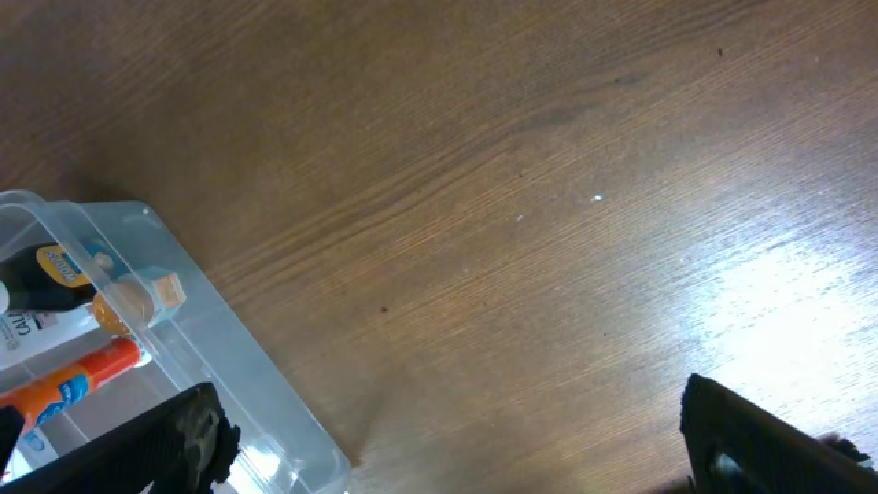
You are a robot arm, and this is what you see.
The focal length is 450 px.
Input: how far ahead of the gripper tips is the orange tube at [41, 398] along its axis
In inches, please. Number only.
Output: 5.5
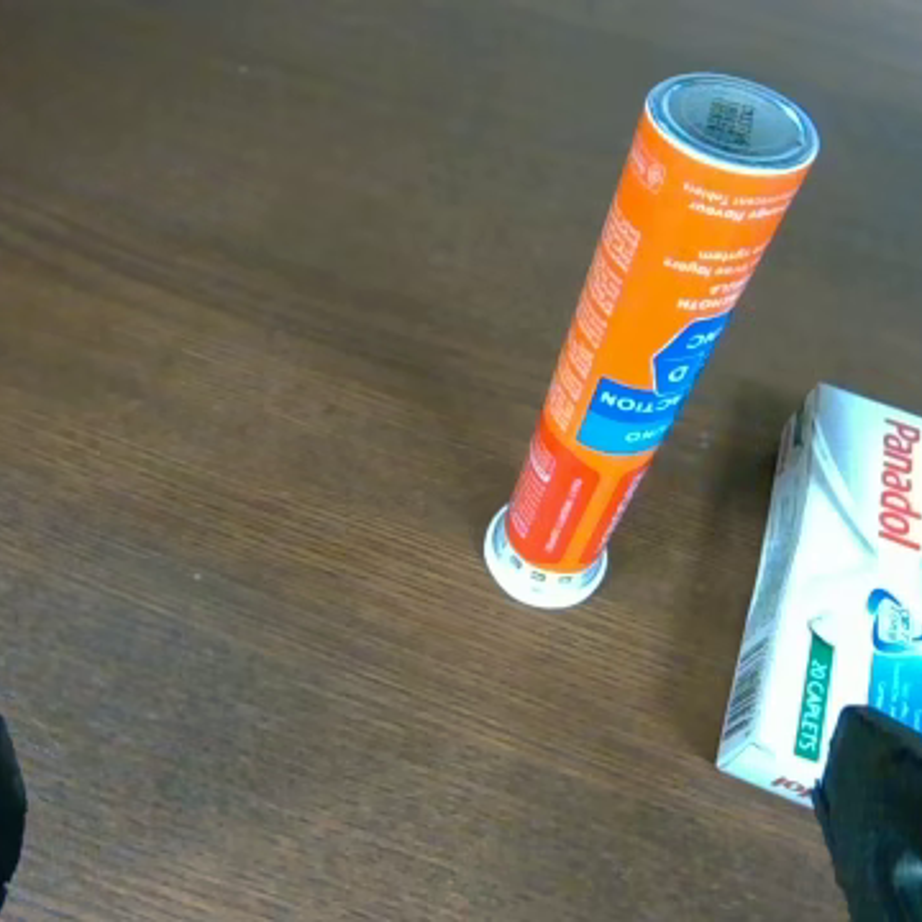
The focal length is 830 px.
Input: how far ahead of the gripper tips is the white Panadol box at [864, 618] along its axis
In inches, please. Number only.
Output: 3.9
